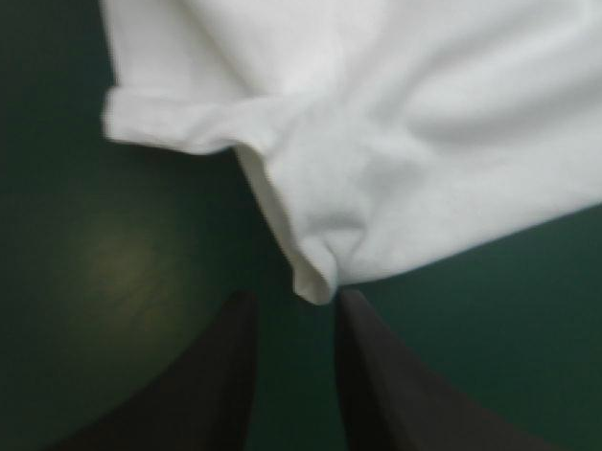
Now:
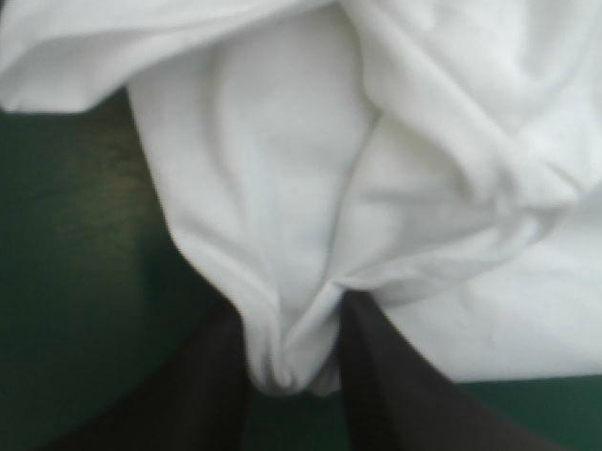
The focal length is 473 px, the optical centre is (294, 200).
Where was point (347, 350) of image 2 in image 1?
on the gripper
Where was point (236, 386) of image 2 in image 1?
on the gripper
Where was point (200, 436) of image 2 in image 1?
on the gripper
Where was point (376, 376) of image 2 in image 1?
on the gripper
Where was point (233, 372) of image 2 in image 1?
on the gripper
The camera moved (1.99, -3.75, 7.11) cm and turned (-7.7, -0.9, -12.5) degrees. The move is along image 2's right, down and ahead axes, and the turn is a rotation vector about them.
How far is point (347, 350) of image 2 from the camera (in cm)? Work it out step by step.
Same point in image 1: it moves with the camera, so can't triangulate
Depth by eye ≈ 10.5 cm
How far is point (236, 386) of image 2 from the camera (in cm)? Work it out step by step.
Same point in image 1: it moves with the camera, so can't triangulate
Depth by eye ≈ 9.6 cm
